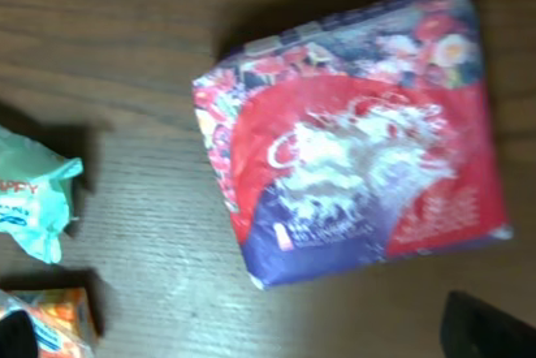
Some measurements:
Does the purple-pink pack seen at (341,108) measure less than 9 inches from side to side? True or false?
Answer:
True
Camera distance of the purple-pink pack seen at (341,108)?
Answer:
193 millimeters
